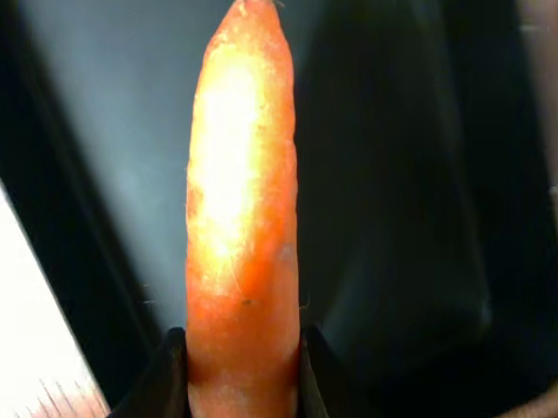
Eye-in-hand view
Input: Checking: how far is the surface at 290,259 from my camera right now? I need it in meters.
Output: 0.078 m
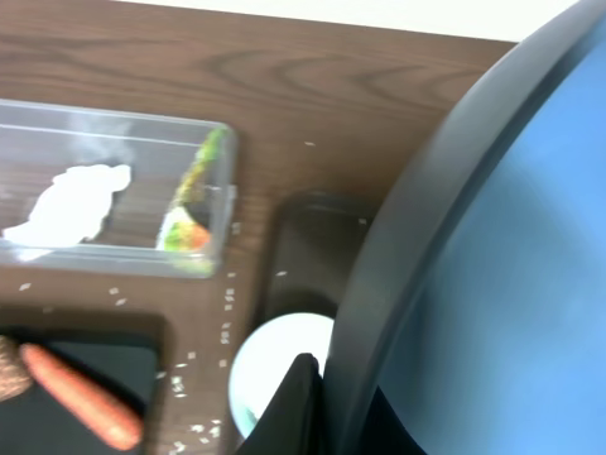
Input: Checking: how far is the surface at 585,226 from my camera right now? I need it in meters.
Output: 0.118 m
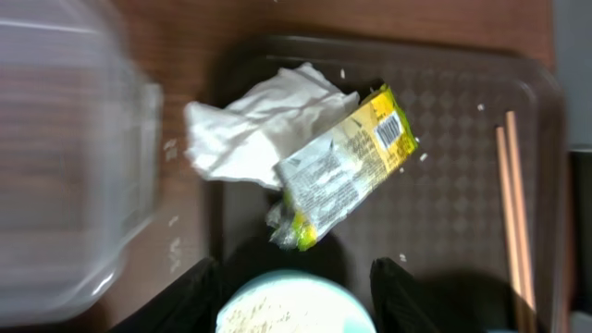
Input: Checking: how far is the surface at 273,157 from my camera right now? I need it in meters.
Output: 0.204 m
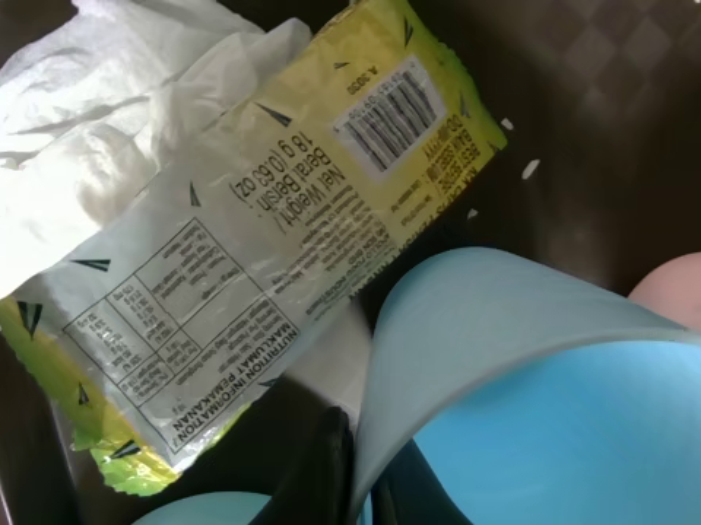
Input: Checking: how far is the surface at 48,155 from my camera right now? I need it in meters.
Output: 0.118 m
